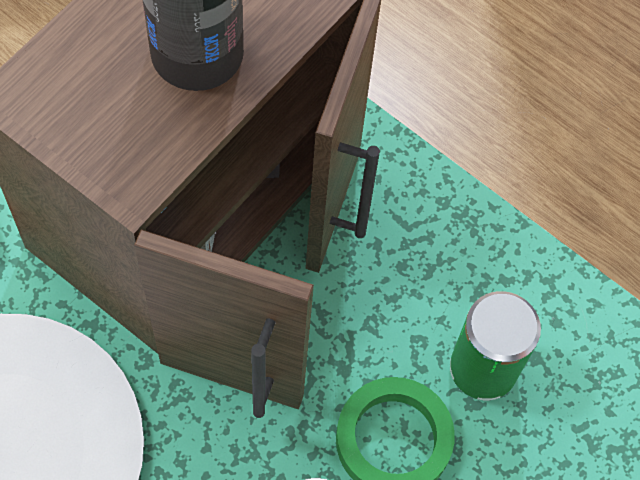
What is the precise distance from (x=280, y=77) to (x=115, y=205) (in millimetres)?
172

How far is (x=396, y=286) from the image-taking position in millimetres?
1304

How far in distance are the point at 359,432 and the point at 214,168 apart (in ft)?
0.932

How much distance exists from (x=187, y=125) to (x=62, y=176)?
0.347 ft

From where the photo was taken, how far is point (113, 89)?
3.474ft

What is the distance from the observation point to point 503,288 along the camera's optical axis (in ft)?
4.292

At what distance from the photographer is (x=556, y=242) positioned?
133.1 centimetres

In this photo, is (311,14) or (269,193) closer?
(311,14)

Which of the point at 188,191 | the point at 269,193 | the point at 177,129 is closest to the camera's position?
the point at 177,129

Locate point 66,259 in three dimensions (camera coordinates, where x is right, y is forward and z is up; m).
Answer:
(-0.235, 1.223, -0.018)

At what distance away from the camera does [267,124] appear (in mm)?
1205

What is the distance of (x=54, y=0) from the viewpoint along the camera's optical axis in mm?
2274

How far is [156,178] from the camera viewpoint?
3.372 feet

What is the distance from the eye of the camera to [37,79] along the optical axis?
106.0cm

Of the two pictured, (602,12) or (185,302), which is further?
(602,12)

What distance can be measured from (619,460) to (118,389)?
474 mm

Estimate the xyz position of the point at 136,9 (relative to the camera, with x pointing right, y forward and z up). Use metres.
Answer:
(-0.151, 1.091, 0.190)

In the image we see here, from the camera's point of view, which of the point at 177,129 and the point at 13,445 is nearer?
the point at 177,129

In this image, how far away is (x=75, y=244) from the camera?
3.795ft

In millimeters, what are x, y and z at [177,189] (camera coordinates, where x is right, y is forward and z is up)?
(-111, 1028, 39)

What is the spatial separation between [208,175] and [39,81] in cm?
18.8

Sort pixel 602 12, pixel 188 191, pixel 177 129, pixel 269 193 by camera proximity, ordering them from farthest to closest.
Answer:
pixel 602 12 → pixel 269 193 → pixel 188 191 → pixel 177 129

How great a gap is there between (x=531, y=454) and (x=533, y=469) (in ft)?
0.047
